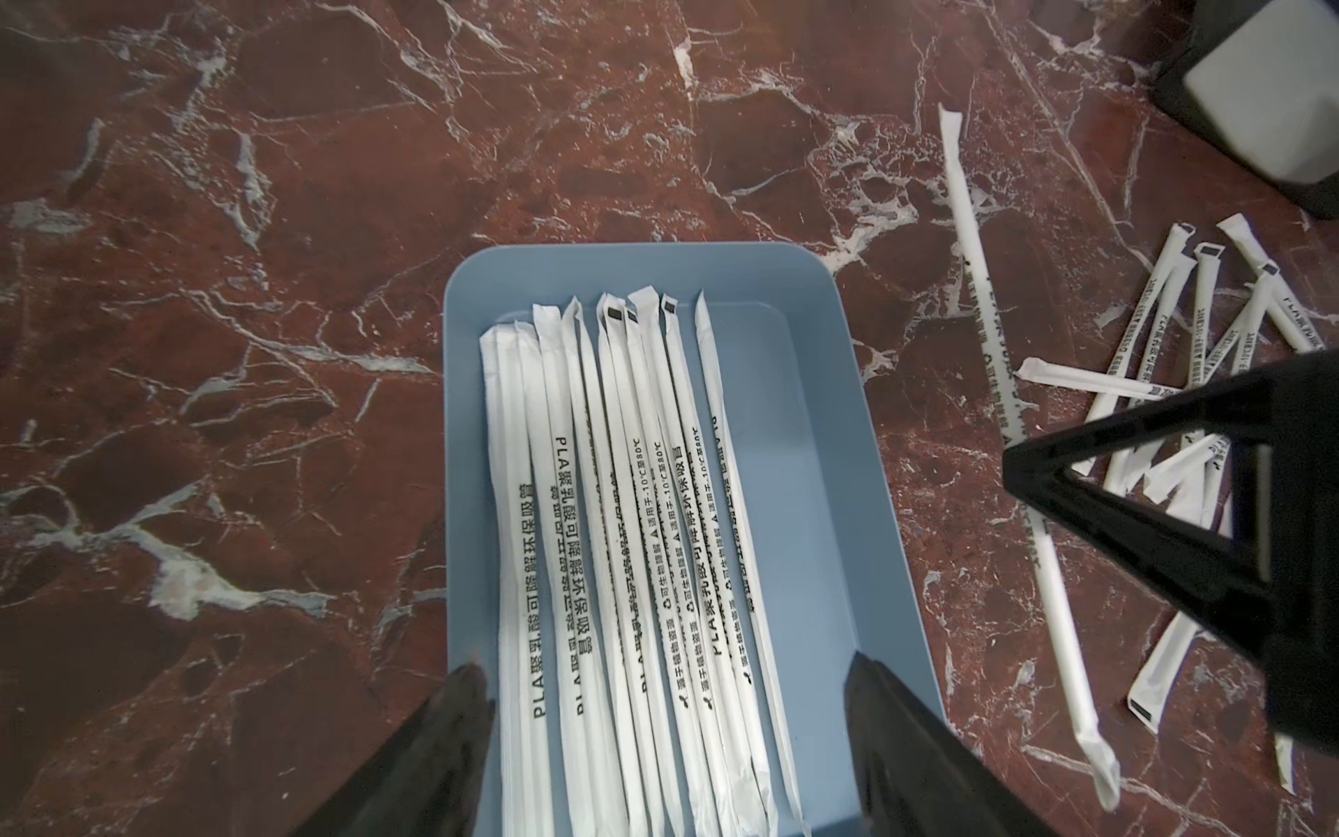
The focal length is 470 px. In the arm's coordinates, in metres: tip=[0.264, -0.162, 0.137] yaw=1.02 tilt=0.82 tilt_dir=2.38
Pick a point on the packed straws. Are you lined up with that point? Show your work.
Packed straws: at (616, 506)
Where the gripper would land if it went straight down: (611, 632)
Offset right in the picture ≈ 0.000 m
Offset up in the picture ≈ 0.050 m
Picture right, in the arm's axes = (cos(yaw), sin(yaw)) = (cos(1.02), sin(1.02)) = (0.523, 0.852)
Picture up, in the arm's axes = (-sin(yaw), cos(yaw)) = (-0.852, 0.523)
Move = offset right × picture right + offset up × picture up = 0.000 × (0.523, 0.852) + 0.050 × (-0.852, 0.523) = (-0.043, 0.026) m
New position = tip + move = (0.264, -0.162) + (-0.043, 0.026) = (0.221, -0.136) m
Length of the move = √((-0.043)² + 0.026²) = 0.050 m
Lined up (within 0.02 m)? 0.050 ≥ 0.02, so no
